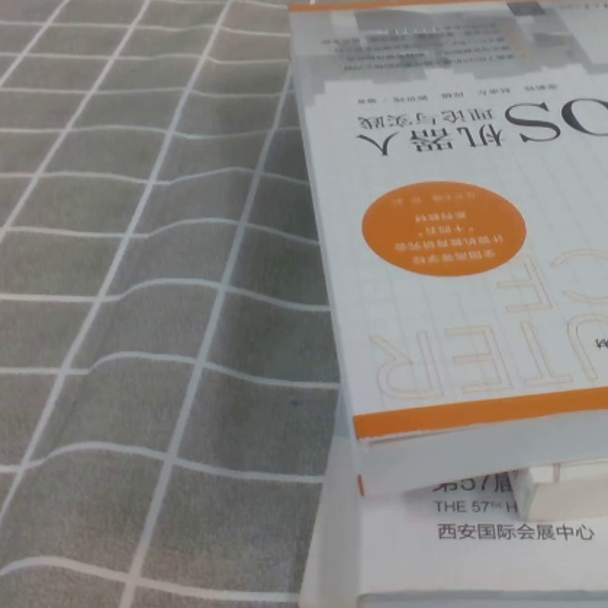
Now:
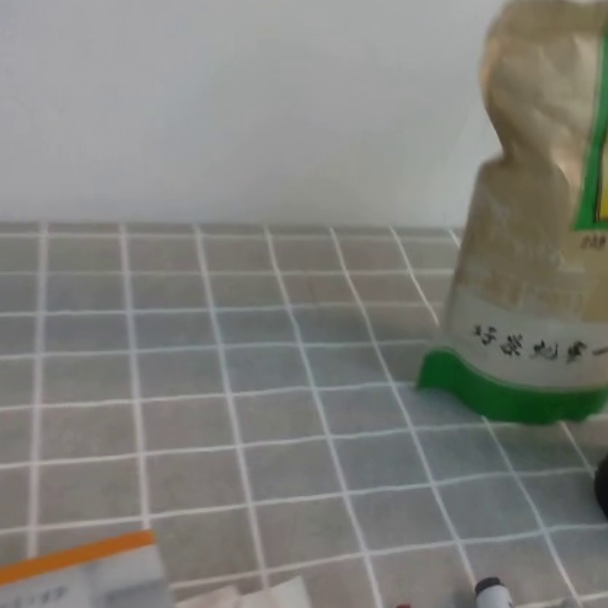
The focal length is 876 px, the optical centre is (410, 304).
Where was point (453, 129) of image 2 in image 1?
out of view
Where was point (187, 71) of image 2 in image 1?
out of view
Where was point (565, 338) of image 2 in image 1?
out of view
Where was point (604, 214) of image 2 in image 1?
out of view
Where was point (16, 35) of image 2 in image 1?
out of view
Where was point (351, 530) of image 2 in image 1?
out of view
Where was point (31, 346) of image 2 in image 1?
out of view
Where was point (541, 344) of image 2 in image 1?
out of view
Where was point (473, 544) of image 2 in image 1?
out of view
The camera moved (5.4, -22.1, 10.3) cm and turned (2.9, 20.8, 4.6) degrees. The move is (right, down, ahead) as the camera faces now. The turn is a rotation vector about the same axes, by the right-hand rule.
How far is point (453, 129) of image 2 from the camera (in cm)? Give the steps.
In image 1: out of view, so can't triangulate
Depth ≈ 63.4 cm
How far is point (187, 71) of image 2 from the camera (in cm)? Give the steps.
In image 1: out of view, so can't triangulate
Depth ≈ 55.4 cm
